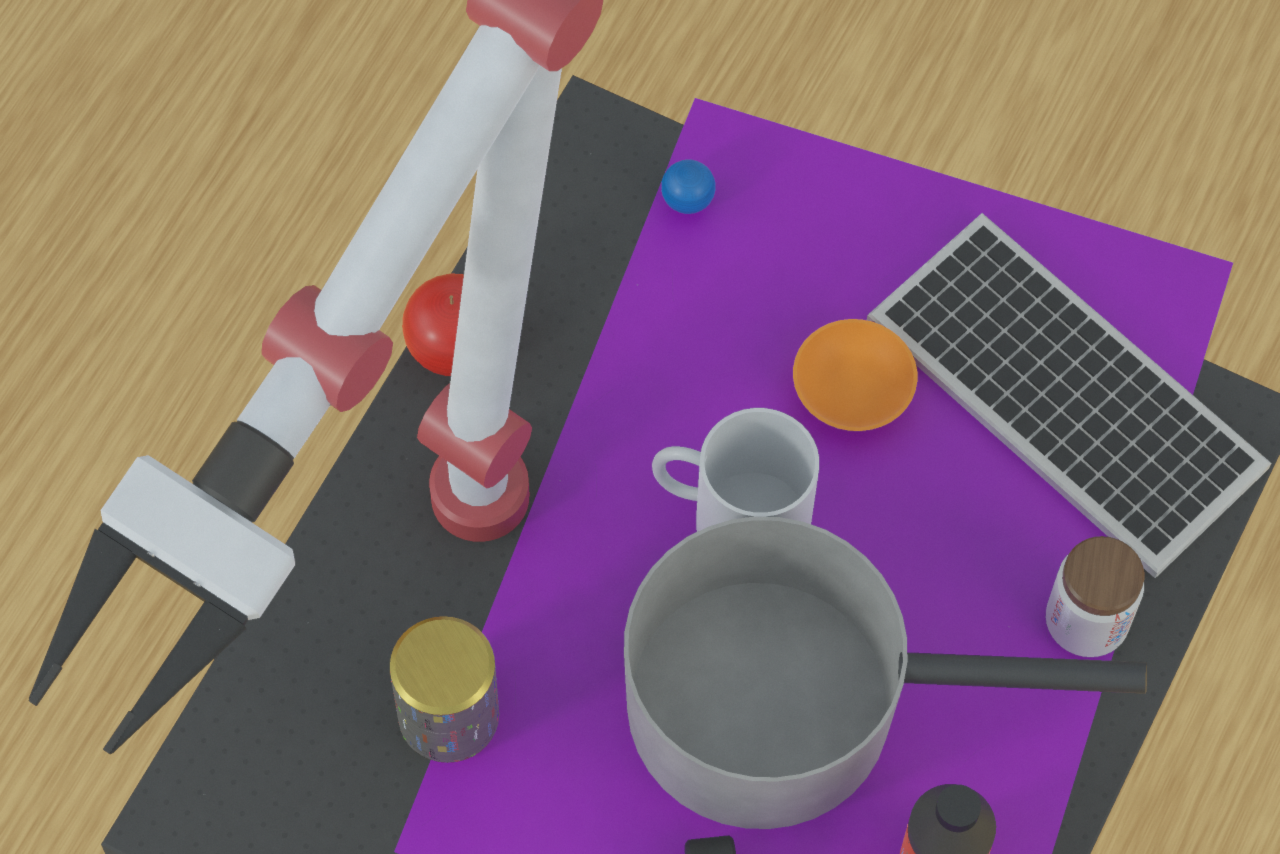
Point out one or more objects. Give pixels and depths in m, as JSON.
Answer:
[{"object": "ball", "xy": [688, 186], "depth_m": 2.495}, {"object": "bottle", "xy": [950, 822], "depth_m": 2.171}]

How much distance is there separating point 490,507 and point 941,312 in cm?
38.7

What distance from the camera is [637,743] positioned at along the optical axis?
232.2cm

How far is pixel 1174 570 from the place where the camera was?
94.69 inches

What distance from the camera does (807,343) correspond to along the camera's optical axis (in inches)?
96.65

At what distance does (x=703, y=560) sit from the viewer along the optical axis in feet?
7.65

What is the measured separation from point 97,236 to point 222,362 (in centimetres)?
21.4

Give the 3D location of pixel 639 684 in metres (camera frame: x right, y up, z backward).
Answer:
(0.000, -0.190, -2.358)

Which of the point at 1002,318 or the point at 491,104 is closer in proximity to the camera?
the point at 491,104

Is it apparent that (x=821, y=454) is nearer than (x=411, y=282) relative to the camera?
Yes

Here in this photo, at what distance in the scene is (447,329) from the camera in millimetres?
2409

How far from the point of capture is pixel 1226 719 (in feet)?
10.89

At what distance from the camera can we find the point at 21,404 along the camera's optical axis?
345.8 cm

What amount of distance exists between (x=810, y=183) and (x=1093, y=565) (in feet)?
1.39

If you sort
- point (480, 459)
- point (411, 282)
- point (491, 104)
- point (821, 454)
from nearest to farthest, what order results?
point (491, 104) < point (480, 459) < point (821, 454) < point (411, 282)

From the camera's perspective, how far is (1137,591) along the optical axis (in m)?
2.30

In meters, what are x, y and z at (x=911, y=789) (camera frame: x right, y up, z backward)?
(0.198, -0.264, -2.330)

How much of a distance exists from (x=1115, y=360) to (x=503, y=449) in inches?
19.67
